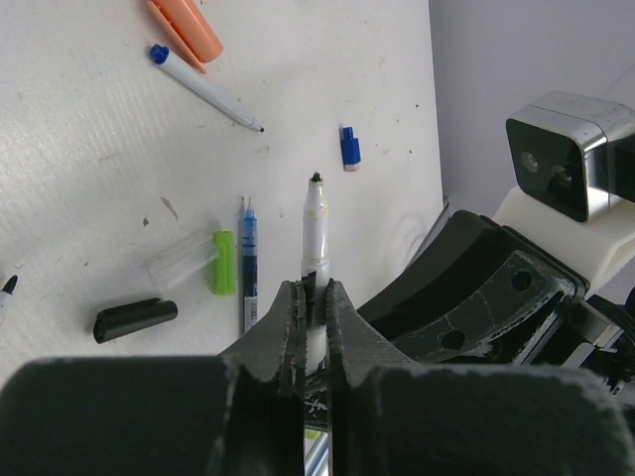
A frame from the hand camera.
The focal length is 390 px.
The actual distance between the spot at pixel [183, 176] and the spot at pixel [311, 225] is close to 12.2 centimetres.
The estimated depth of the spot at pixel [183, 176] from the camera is 21.7 centimetres.
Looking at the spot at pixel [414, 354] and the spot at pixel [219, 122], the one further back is the spot at pixel [219, 122].
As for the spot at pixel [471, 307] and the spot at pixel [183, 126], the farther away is the spot at pixel [183, 126].
